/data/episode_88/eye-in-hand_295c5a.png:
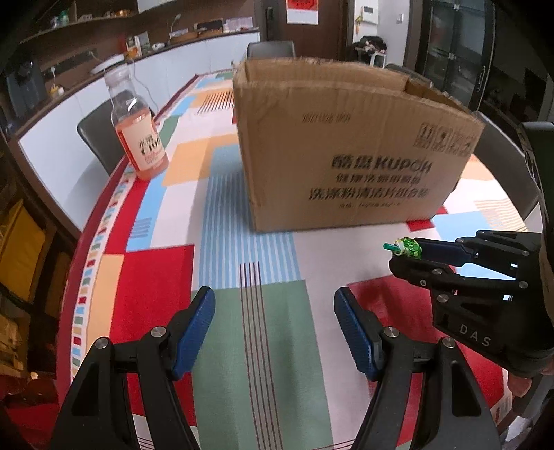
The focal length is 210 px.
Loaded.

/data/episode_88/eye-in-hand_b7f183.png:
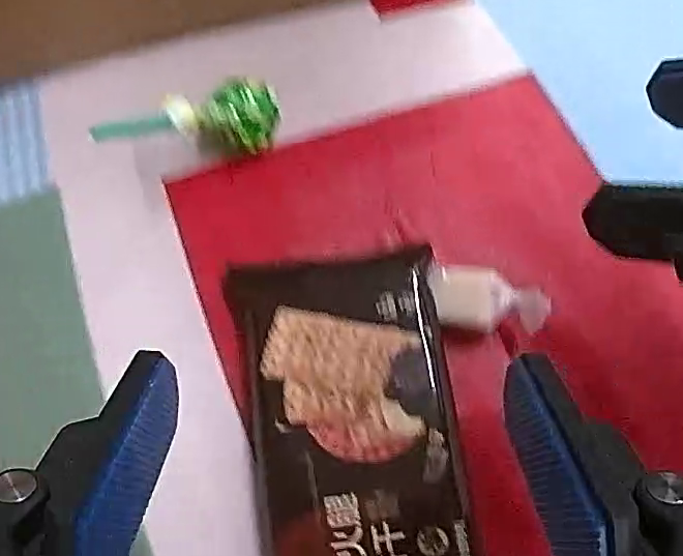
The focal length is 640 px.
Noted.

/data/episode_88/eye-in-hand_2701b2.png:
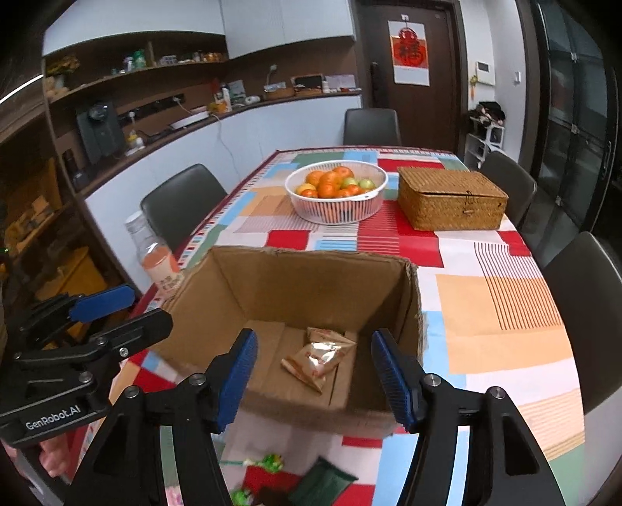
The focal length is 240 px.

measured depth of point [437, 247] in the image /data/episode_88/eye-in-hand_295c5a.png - 0.13m
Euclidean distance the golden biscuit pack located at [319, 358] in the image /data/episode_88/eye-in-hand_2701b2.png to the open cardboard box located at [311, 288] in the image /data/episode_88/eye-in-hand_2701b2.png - 0.09m
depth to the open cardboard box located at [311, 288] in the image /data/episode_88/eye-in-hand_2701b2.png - 0.27m
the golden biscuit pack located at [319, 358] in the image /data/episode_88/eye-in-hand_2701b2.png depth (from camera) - 0.28m
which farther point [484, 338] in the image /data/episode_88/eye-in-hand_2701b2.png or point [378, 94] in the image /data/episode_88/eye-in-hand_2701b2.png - point [378, 94] in the image /data/episode_88/eye-in-hand_2701b2.png
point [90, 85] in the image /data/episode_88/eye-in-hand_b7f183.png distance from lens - 0.23m
